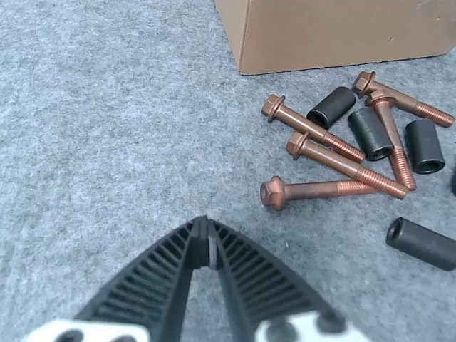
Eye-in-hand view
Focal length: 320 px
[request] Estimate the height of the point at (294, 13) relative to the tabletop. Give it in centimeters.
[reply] 5.1
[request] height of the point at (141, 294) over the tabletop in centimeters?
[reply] 8.4
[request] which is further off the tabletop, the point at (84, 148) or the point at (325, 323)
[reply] point at (325, 323)
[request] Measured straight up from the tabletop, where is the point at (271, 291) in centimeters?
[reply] 8.6
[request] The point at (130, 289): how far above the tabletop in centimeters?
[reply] 8.3
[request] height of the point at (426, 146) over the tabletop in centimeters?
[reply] 1.5
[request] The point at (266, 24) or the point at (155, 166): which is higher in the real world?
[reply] point at (266, 24)
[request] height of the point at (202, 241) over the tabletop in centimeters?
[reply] 6.3
